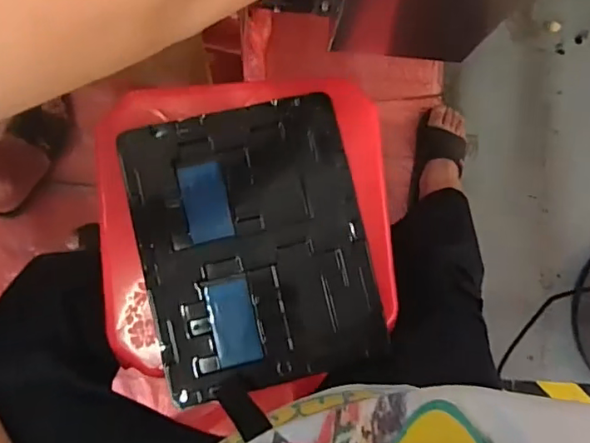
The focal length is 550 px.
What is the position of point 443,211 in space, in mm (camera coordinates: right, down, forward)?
(263, -17, 969)

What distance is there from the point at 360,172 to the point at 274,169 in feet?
0.301

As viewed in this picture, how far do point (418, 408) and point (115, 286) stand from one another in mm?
355

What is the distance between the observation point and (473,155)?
44.53 inches

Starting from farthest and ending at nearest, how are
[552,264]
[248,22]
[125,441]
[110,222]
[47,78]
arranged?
[552,264], [248,22], [110,222], [125,441], [47,78]

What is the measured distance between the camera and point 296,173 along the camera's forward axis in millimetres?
570

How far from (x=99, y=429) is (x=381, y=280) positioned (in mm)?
307

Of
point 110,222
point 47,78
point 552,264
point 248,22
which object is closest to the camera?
point 47,78

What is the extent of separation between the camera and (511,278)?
1.116 metres

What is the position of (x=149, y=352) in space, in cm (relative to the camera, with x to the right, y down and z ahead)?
(-14.8, 13.3, 56.9)

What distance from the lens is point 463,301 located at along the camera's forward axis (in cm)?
67.2

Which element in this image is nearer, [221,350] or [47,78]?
[47,78]

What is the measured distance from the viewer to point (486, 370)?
0.623 m

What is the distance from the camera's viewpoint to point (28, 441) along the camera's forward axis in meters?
0.498

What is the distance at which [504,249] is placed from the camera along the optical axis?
112.5 cm

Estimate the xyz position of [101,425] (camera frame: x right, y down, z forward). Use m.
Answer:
(-0.182, 0.192, 0.529)

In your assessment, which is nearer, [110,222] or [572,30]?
[110,222]

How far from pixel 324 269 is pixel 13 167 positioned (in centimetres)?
65.6

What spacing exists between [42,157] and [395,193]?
0.667 metres

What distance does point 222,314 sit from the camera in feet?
1.805

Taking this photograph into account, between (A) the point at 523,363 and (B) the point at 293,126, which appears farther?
(A) the point at 523,363

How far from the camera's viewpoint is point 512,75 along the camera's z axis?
3.675 ft

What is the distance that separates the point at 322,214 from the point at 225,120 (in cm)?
13.6
